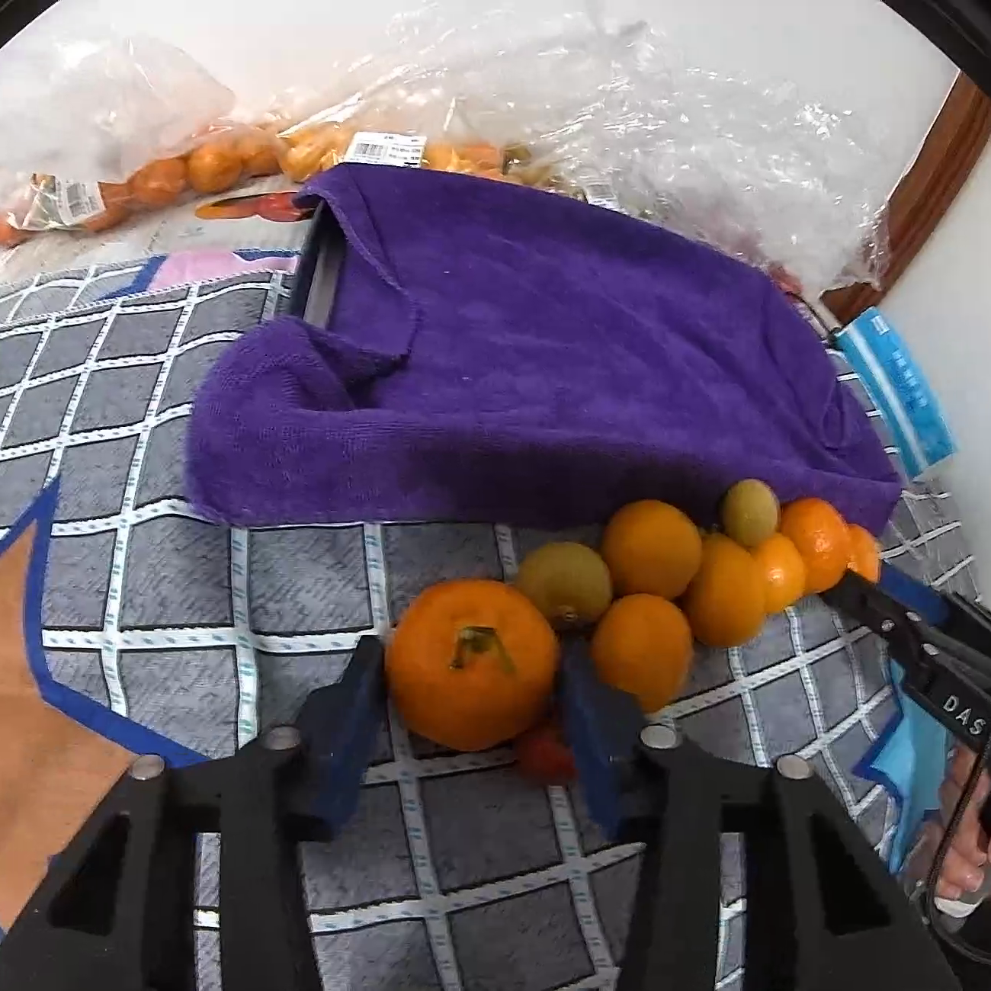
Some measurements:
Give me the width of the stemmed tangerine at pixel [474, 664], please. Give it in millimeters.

It's about 38mm across.

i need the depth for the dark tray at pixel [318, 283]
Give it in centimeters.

Looks like 16.8cm.

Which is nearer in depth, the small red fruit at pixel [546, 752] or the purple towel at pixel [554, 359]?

Looks like the small red fruit.

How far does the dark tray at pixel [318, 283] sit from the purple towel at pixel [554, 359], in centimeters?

It comes to 10.7cm.

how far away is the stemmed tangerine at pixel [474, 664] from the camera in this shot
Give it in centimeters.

Depth: 9.5cm.

